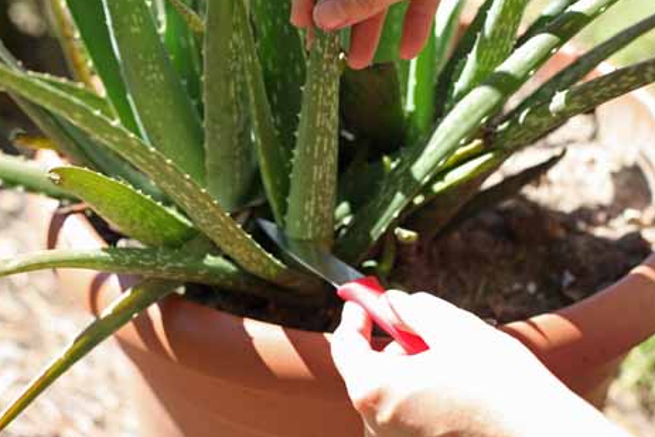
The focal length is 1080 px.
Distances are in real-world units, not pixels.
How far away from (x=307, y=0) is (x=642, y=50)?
1193 millimetres

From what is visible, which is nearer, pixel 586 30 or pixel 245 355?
pixel 245 355

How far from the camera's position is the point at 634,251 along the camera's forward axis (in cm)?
103

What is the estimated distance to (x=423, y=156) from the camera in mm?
863

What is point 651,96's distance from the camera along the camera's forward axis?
3.60 feet

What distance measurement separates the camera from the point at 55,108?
68 cm

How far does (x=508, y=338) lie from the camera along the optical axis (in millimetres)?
659

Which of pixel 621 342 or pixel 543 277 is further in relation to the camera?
pixel 543 277

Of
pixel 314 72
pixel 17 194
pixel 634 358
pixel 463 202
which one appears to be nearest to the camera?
pixel 314 72

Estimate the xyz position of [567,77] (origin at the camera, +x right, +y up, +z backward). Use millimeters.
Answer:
(194, 114, -873)

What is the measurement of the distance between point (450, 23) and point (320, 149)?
0.26 metres

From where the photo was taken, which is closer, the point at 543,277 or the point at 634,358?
the point at 543,277

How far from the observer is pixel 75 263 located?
2.55 feet

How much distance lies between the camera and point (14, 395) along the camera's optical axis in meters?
1.33

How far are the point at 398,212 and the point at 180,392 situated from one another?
0.78ft

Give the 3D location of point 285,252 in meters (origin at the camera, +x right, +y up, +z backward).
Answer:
(-0.03, -0.03, -0.89)

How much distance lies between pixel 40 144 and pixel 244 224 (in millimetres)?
191

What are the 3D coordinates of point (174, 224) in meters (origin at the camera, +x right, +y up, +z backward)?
(-0.12, 0.00, -0.87)

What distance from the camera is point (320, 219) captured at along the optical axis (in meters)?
0.86

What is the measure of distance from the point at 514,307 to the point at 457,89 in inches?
8.5

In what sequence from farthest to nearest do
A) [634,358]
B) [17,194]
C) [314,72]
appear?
[17,194] > [634,358] > [314,72]

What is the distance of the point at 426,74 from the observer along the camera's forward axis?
0.95m

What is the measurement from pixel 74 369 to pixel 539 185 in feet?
2.16
